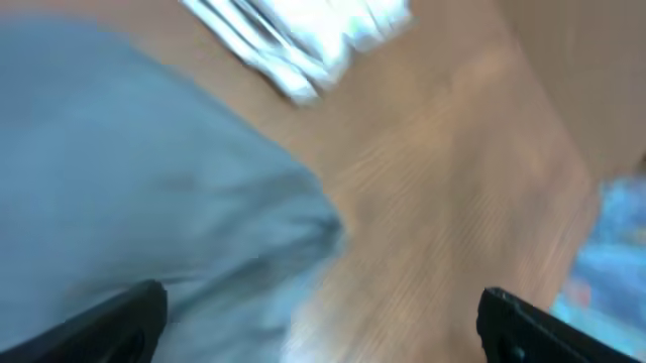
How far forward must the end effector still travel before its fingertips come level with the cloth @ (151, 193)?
around 20.7 centimetres
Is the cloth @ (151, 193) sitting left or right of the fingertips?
left
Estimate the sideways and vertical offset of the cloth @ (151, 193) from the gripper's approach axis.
left: 16.6 centimetres / down: 7.6 centimetres
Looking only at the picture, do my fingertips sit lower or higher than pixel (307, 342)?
higher
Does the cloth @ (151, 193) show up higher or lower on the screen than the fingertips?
higher
